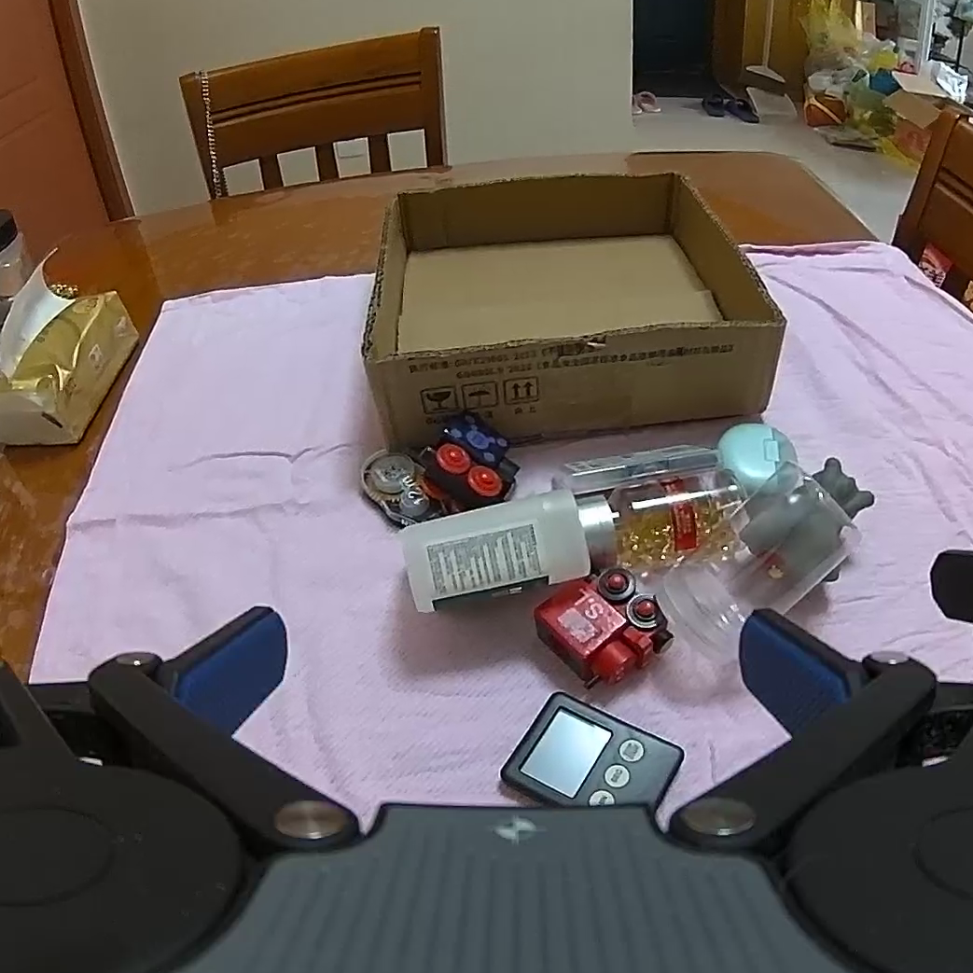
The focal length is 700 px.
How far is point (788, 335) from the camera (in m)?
0.50
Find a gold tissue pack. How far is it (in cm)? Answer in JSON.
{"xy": [57, 374], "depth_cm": 43.8}
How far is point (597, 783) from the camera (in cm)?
27.3
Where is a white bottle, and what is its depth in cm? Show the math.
Pixel: (491, 556)
Endpoints: (406, 570), (585, 530)
Apparent size = sqrt((585 - 406)**2 + (570 - 530)**2) = 183 px
Actual size ~ 8.3 cm
Distance from the camera = focal length * actual size / apparent size = 700 * 8.3 / 183 = 31.7 cm
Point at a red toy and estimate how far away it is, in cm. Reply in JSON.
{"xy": [598, 626], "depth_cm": 31.1}
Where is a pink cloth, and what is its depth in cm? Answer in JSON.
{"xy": [225, 421], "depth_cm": 46.3}
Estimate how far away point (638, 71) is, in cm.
353.5
